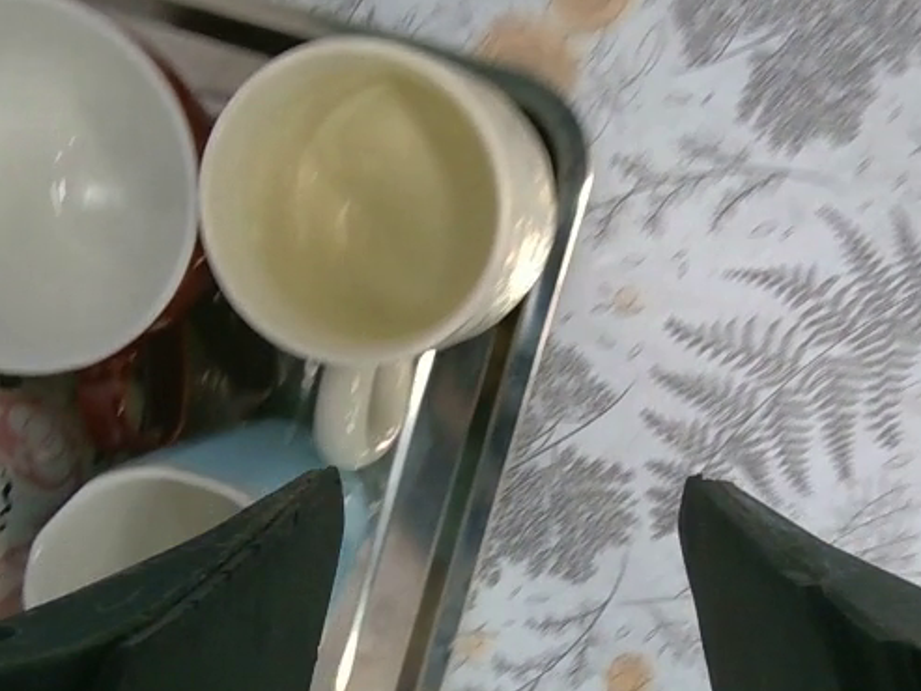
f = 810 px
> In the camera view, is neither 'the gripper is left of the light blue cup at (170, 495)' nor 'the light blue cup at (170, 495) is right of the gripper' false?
no
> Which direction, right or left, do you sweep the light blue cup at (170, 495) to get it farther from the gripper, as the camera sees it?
left
